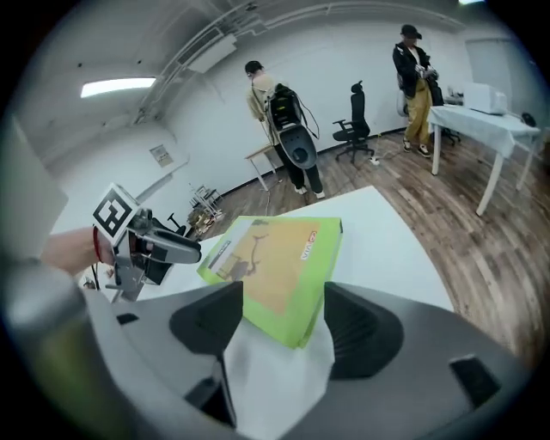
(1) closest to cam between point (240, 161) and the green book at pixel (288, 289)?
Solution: the green book at pixel (288, 289)
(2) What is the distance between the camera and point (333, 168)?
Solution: about 195.7 cm
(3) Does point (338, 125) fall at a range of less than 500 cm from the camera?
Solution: yep
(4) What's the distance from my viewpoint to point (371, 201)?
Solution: about 19.9 cm
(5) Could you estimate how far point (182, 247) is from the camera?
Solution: about 16.9 cm
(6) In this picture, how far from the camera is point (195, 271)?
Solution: about 28.4 cm
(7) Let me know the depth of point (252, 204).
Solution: about 230.2 cm
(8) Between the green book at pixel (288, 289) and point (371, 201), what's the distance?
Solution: about 19.7 cm
